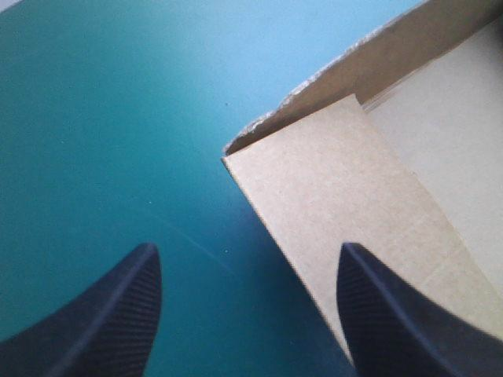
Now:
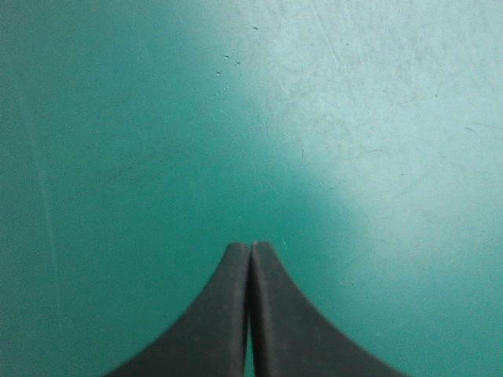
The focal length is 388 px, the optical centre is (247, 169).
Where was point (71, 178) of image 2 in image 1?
out of view
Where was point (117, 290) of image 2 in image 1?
out of view
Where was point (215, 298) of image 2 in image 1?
on the gripper
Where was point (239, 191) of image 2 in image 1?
out of view
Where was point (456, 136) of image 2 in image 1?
out of view
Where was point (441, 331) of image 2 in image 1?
out of view
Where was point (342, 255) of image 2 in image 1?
out of view
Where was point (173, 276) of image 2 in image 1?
out of view
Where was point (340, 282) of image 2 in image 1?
out of view
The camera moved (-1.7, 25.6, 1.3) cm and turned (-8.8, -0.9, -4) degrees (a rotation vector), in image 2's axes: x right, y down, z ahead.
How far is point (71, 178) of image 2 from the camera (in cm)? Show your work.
Match in image 1: out of view, so can't triangulate
Depth by eye ≈ 31.2 cm
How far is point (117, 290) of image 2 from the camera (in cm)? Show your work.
Match in image 1: out of view, so can't triangulate
Depth by eye ≈ 30.4 cm
